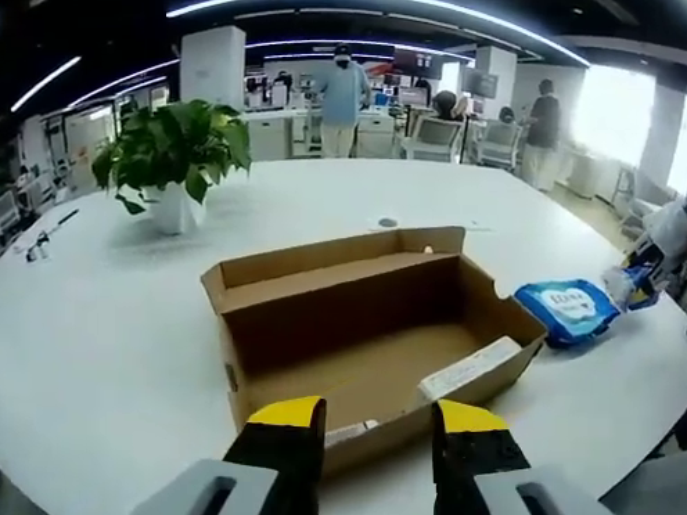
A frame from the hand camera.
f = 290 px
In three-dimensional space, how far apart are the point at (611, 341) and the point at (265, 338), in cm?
It's about 51.0 cm.
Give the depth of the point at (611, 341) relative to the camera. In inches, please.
Depth: 12.0 in.
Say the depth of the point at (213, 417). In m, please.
0.253 m or so.
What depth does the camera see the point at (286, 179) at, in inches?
I'd say 34.7 in.
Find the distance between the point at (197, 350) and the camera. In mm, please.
It's 328 mm away.
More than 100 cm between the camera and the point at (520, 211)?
no
